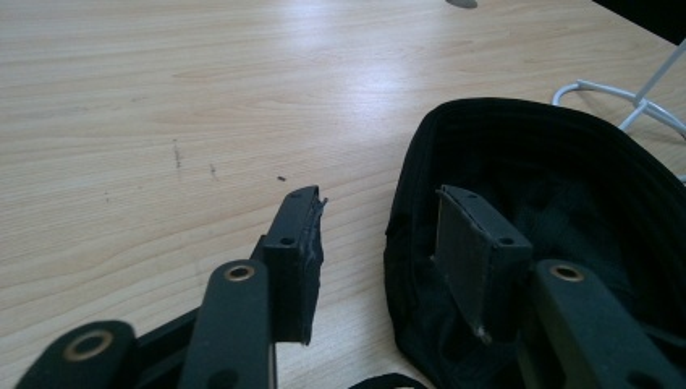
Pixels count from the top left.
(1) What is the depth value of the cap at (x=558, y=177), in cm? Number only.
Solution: 23.8
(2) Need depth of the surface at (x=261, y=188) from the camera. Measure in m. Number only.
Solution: 0.231
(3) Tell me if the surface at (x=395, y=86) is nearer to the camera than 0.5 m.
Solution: yes
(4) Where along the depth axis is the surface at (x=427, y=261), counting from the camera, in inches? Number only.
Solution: 8.0
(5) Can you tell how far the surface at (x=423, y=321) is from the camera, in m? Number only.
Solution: 0.176
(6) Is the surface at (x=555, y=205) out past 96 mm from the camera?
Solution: yes
